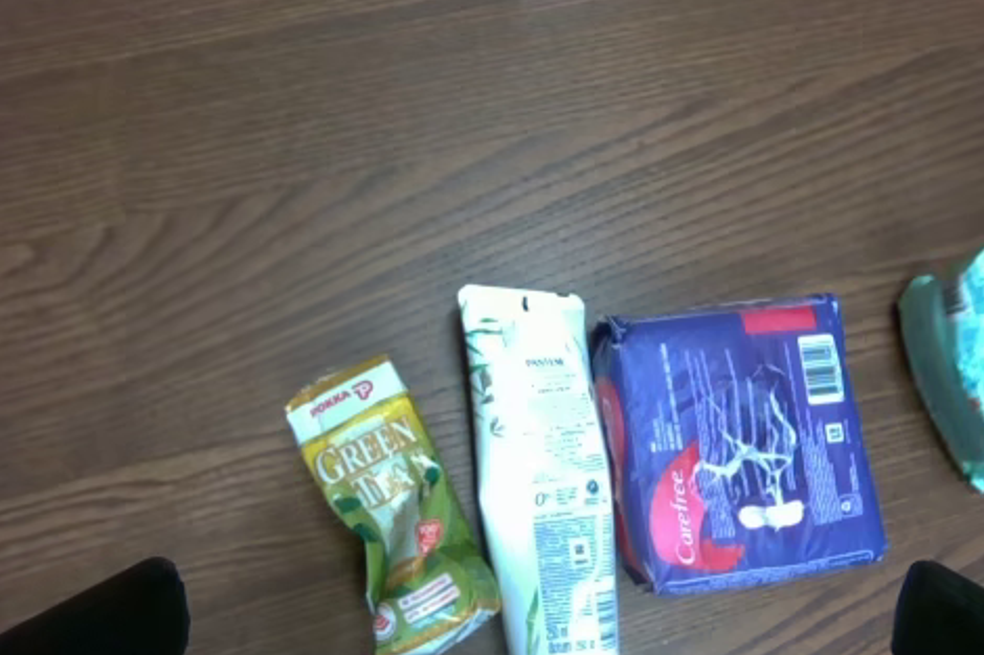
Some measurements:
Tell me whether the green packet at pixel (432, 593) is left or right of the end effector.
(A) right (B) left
B
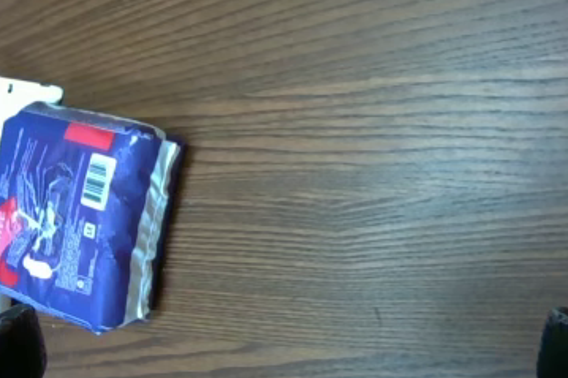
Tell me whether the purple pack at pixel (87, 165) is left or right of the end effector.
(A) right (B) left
B
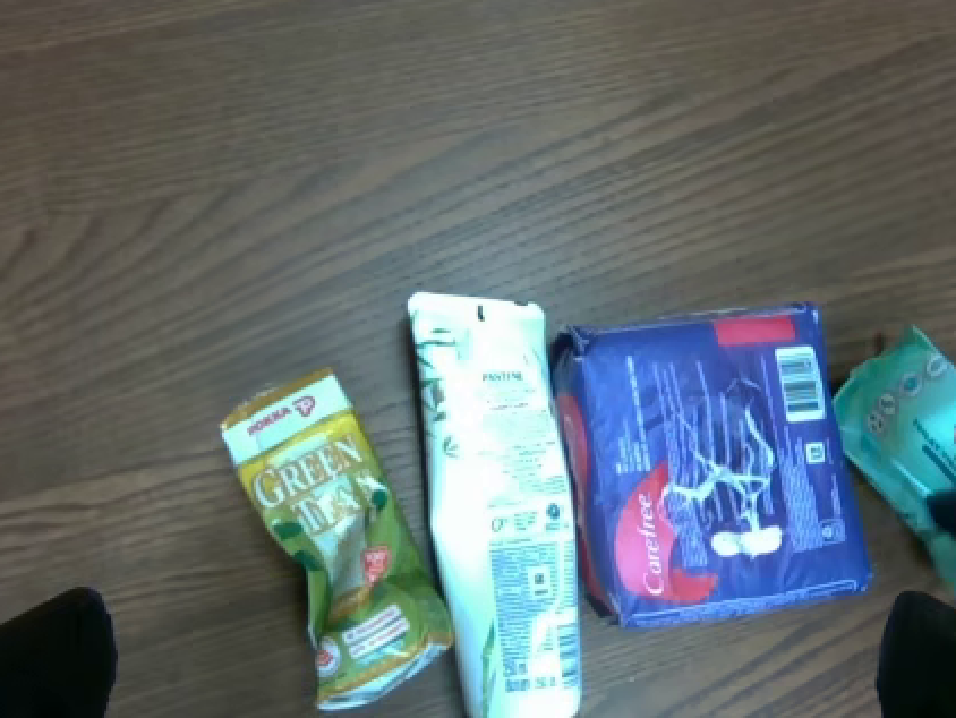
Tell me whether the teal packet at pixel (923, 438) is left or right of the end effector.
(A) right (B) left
A
